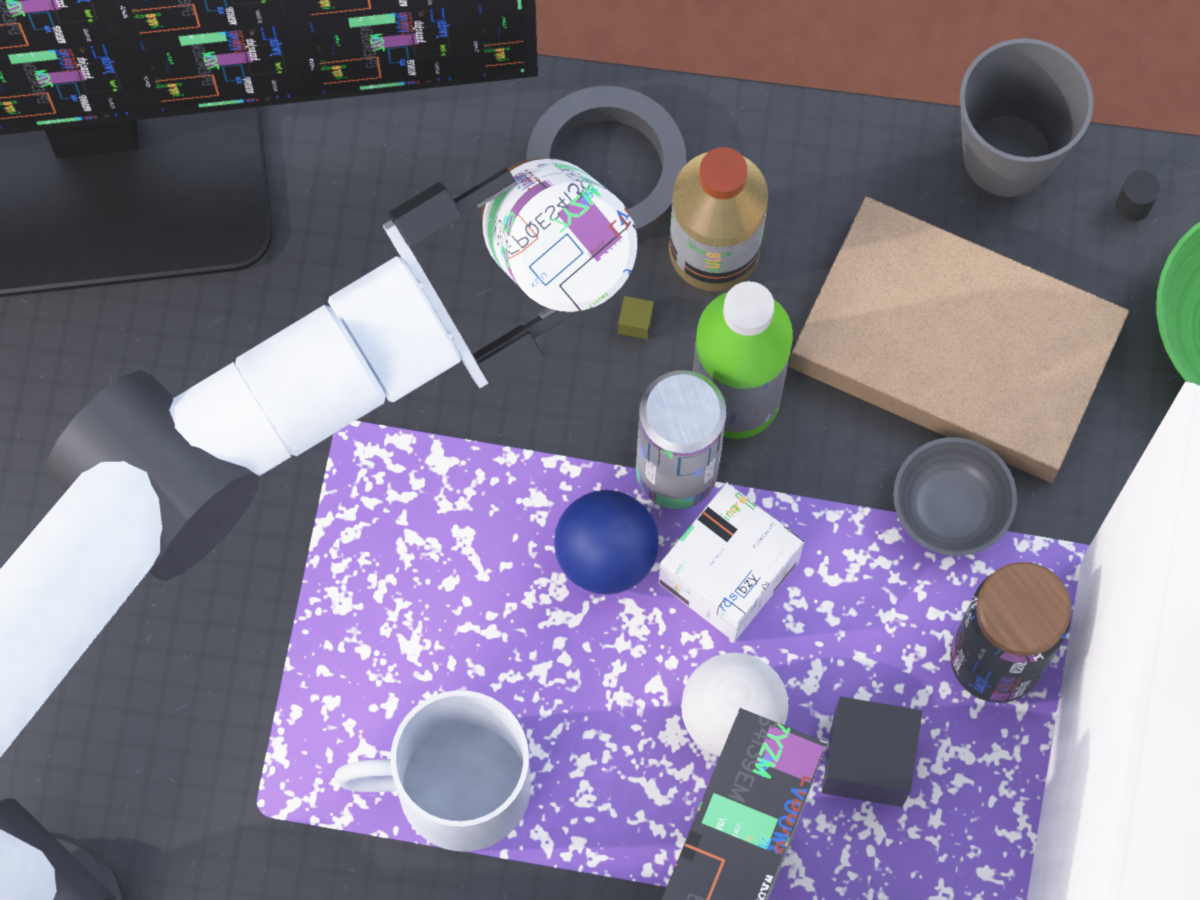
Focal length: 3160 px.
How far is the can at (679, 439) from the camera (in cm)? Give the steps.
Physical span ≈ 5.2 cm
Endpoints: (638, 434), (721, 445)
Span in the image = √((721 - 638)² + (445 - 434)²) = 84 px
Depth = focal length × physical span / span in the image = 3160 × 5.2 / 84 = 195.6 cm
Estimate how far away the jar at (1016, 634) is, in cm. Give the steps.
Physical span ≈ 5.8 cm
Endpoints: (967, 610), (1054, 653)
Span in the image = √((1054 - 967)² + (653 - 610)²) = 97 px
Depth = focal length × physical span / span in the image = 3160 × 5.8 / 97 = 188.9 cm
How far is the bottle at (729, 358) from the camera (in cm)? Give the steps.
Physical span ≈ 5.8 cm
Endpoints: (694, 354), (786, 365)
Span in the image = √((786 - 694)² + (365 - 354)²) = 93 px
Depth = focal length × physical span / span in the image = 3160 × 5.8 / 93 = 197.1 cm
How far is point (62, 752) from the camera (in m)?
2.00
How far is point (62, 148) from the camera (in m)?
2.09
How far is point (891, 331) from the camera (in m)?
2.05
